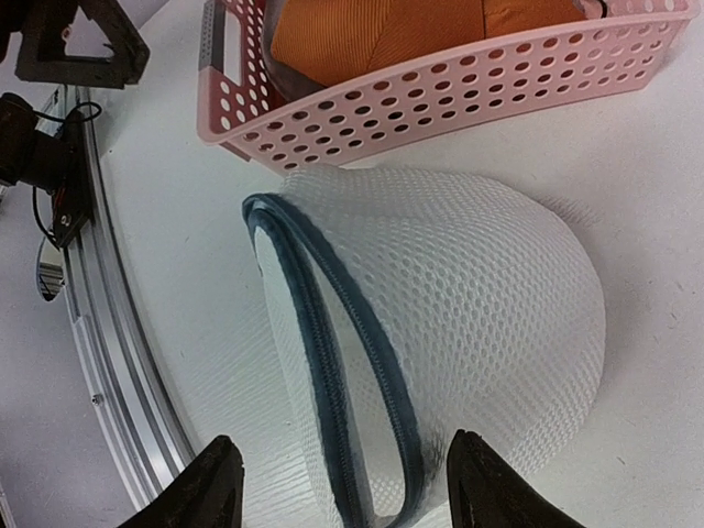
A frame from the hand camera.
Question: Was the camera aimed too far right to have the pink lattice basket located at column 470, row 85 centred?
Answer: no

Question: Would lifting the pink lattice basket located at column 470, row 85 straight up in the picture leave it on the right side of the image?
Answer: yes

